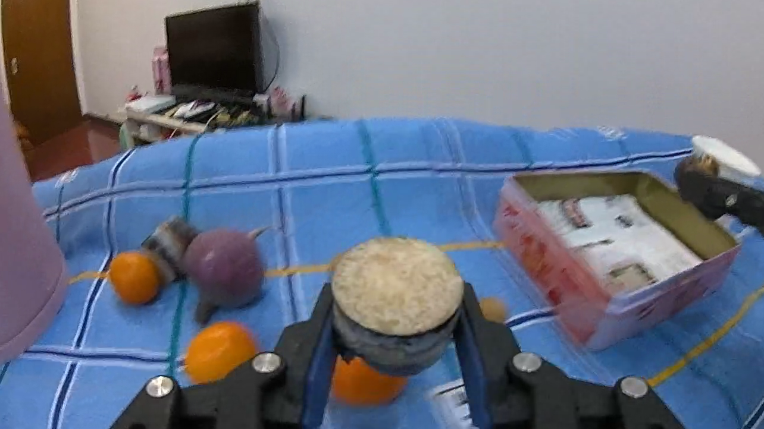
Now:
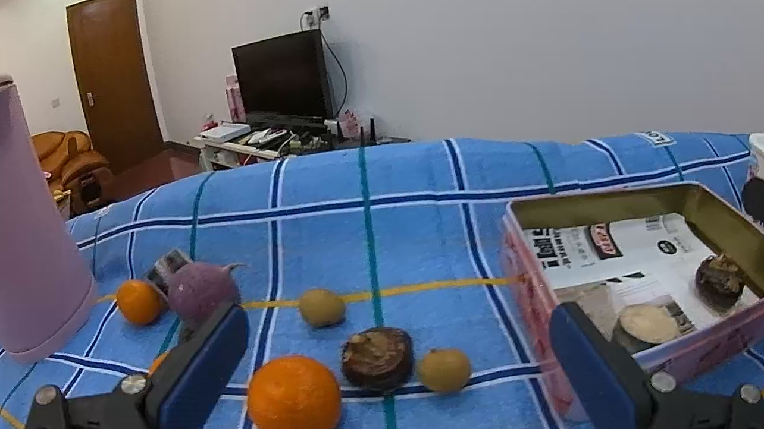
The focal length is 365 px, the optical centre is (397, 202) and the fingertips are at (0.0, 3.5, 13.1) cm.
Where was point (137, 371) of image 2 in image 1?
[158, 357]
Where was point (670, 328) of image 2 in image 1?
[639, 282]
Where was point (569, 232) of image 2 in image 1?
[548, 204]
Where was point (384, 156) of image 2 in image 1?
[384, 128]
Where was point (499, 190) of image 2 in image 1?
[488, 166]
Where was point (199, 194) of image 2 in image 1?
[189, 157]
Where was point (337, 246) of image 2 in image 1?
[346, 213]
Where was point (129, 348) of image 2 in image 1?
[134, 332]
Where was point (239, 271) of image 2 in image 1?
[264, 237]
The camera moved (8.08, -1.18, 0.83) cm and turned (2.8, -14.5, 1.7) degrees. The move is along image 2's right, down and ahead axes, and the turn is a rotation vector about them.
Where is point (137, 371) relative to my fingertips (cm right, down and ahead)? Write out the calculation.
Match in image 1: (158, 357)
Lens distortion: too large to triangulate
Depth ≈ 18.0 cm
Right of the camera ≈ -17.6 cm
Down from the camera ≈ 11.5 cm
Offset = (right, down, depth) − fingertips = (-17.6, 11.5, 18.0) − (0.0, 3.5, 13.1) = (-17.6, 8.0, 4.9) cm
Between the fingers? no
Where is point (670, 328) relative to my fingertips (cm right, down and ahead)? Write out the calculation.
Match in image 1: (639, 282)
Lens distortion: too large to triangulate
Depth ≈ 13.9 cm
Right of the camera ≈ 14.0 cm
Down from the camera ≈ 6.4 cm
Offset = (right, down, depth) − fingertips = (14.0, 6.4, 13.9) − (0.0, 3.5, 13.1) = (14.0, 2.9, 0.8) cm
Between the fingers? no
